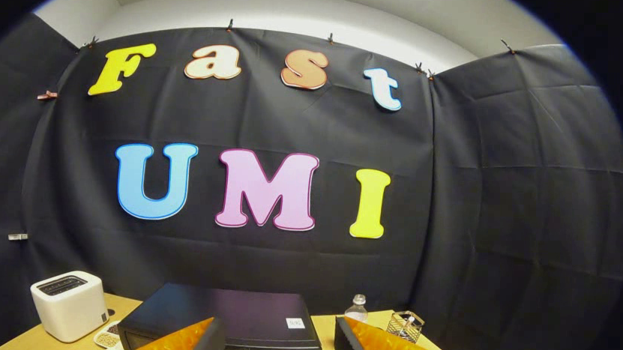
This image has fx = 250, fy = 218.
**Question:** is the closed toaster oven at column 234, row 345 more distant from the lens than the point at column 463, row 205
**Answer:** No

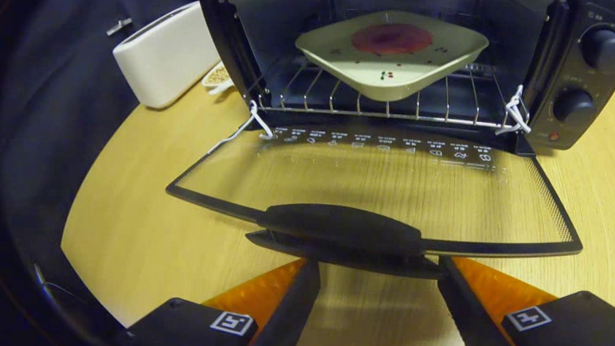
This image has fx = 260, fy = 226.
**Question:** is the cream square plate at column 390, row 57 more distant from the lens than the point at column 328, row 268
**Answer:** No

